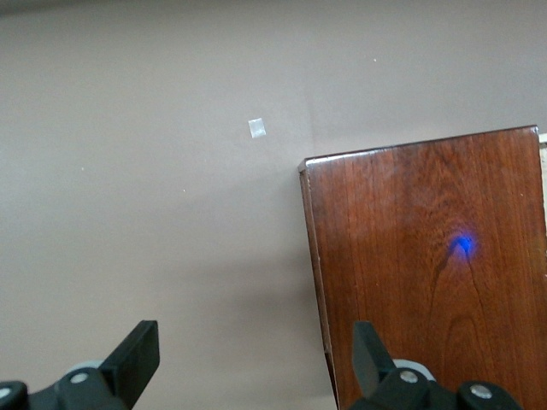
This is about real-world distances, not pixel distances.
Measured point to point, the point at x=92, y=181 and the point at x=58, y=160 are 7.0 centimeters apart.
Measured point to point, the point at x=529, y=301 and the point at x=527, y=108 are 35.3 centimeters apart.
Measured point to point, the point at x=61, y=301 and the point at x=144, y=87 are 41.3 centimeters apart.
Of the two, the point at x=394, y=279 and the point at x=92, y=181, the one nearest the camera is the point at x=394, y=279.
